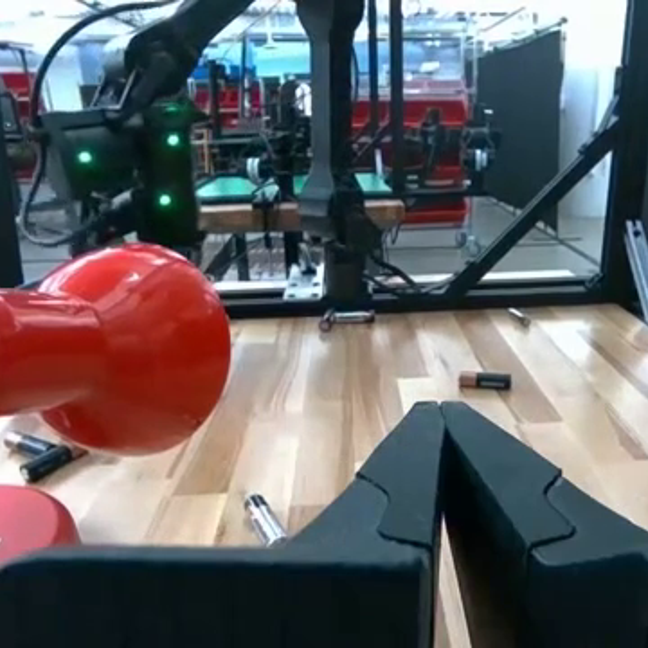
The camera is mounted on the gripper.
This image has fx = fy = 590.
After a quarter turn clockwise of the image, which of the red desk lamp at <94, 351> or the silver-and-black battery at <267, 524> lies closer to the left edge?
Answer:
The silver-and-black battery
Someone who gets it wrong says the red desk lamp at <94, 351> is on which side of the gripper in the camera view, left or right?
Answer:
Right
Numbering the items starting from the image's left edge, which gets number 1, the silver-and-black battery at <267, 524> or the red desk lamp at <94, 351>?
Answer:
The red desk lamp
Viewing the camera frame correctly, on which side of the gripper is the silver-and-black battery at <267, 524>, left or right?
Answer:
Left
